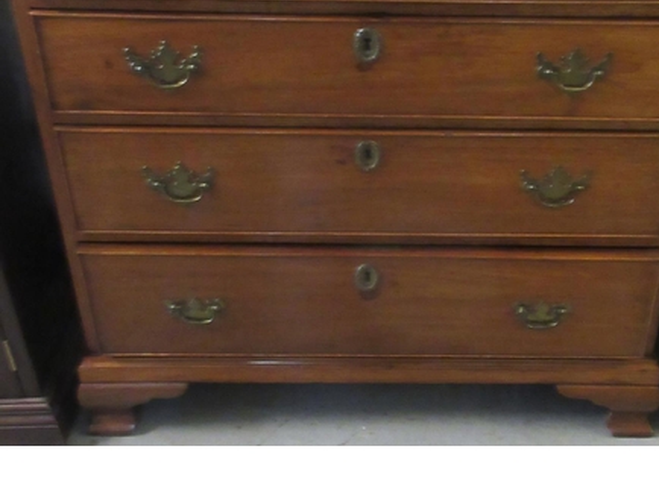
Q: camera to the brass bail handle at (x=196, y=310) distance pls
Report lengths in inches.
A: Roughly 76 in from the viewpoint.
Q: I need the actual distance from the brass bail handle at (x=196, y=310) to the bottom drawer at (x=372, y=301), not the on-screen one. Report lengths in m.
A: 0.25 m
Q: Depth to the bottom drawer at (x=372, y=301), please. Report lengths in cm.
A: Estimated at 194 cm.
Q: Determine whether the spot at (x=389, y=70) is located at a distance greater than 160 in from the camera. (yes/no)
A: No
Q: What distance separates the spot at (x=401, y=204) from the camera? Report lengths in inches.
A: That's 73 in.
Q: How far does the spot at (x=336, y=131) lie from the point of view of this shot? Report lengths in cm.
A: It's about 179 cm away.
